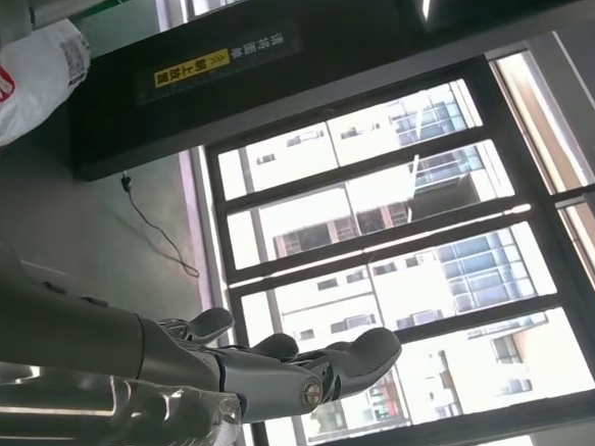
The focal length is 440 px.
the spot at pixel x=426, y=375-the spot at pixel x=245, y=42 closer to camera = spot at pixel x=245, y=42
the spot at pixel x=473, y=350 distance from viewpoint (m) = 2.58
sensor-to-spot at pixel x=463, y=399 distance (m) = 2.51
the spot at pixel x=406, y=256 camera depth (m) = 2.88
